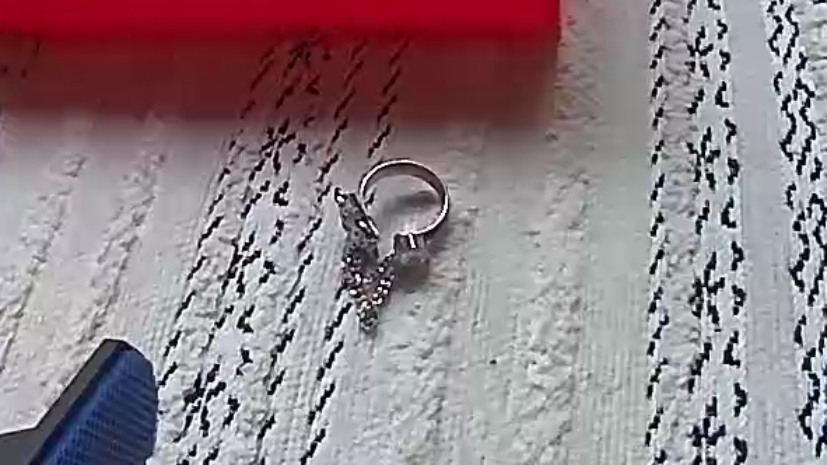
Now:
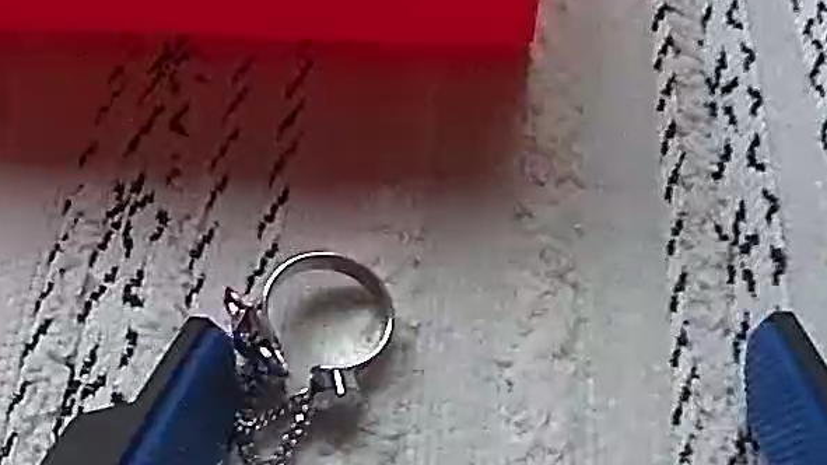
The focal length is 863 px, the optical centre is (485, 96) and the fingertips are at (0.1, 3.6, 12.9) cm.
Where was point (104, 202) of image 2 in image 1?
[259, 139]
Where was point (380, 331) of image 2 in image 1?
[450, 211]
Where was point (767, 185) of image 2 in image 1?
[729, 117]
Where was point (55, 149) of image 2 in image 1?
[221, 106]
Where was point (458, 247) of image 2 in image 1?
[505, 158]
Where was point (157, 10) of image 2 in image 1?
[289, 12]
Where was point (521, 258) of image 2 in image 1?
[548, 165]
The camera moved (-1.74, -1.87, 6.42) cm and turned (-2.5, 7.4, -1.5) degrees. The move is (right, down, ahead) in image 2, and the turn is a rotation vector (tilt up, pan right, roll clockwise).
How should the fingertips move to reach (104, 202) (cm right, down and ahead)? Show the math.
Same point in image 1: (259, 139)
Lens distortion: large, but it has little effect on this depth
With the camera's turn undone = (259, 139) rotated by (2.5, -7.4, 1.5) degrees = (135, 95)
Shift in y = 95 - 202 = -107 px
Pixels from centre = 95 - 96 = -1 px
Depth = (focal length * move down - pixels from centre * move ahead) / shift = (863 * (-1.87) - (-1) * 6.42) / (-107) = (-1613.81 - (-6.42)) / (-107) = -1607.39 / (-107) = 15.0 cm
Right of the camera: about -7.2 cm
Down from the camera: about 2.0 cm
Offset = (right, down, depth) - fingertips = (-7.2, 2.0, 15.0) - (0.1, 3.6, 12.9) = (-7.3, -1.6, 2.1) cm
Would closing now pinch that exact spot? no
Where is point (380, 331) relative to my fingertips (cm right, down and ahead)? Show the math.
Same point in image 1: (450, 211)
Lens distortion: small
With the camera's turn undone = (450, 211) rotated by (2.5, -7.4, 1.5) degrees = (335, 172)
Shift in y = 172 - 331 = -159 px
Pixels from centre = 172 - 96 = 76 px
Depth = (focal length * move down - pixels from centre * move ahead) / shift = (863 * (-1.87) - 76 * 6.42) / (-159) = (-1613.81 - 487.92) / (-159) = -2101.73 / (-159) = 13.2 cm
Right of the camera = (x - centre x) * depth / focal length = (380 - 485) * 13.2 / 863 = -1.6 cm
Down from the camera = (y - centre y) * depth / focal length = (331 - 96) * 13.2 / 863 = 3.6 cm
Offset = (right, down, depth) - fingertips = (-1.6, 3.6, 13.2) - (0.1, 3.6, 12.9) = (-1.7, 0.0, 0.3) cm
Would closing now pinch that exact spot? yes
